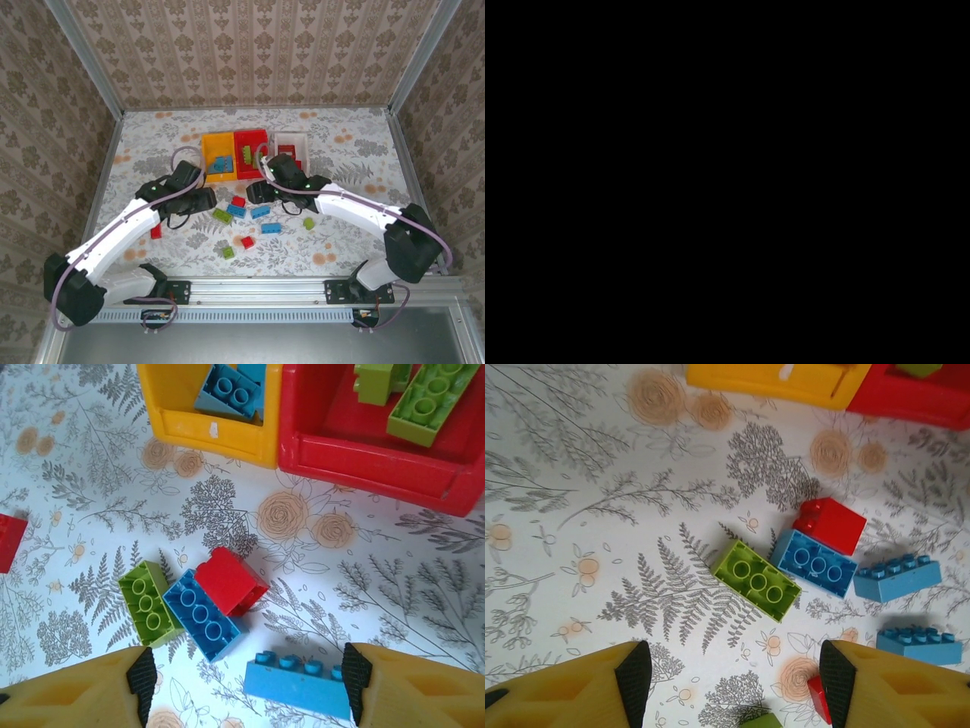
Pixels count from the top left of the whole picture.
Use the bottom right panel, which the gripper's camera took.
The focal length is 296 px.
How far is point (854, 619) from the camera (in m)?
0.264
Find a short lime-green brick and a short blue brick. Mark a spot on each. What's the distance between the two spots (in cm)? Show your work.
Short lime-green brick: pixel (755, 580), depth ~ 22.2 cm
Short blue brick: pixel (816, 563), depth ~ 23.3 cm
Difference in the image plane ~ 5.1 cm
Depth difference = 23.3 - 22.2 = 1.1 cm
Distance = sqrt(difference in the image plane**2 + depth difference**2) = sqrt(5.1**2 + 1.1**2) = 5.2 cm
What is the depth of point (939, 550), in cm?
28.5
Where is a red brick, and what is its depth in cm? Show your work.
Location: (833, 524)
Edge pixels: (800, 506), (859, 538)
Apparent size = sqrt((859 - 800)**2 + (538 - 506)**2) = 67 px
Actual size ~ 5.1 cm
Depth = focal length * actual size / apparent size = 296 * 5.1 / 67 = 22.5 cm
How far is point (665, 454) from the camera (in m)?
0.216
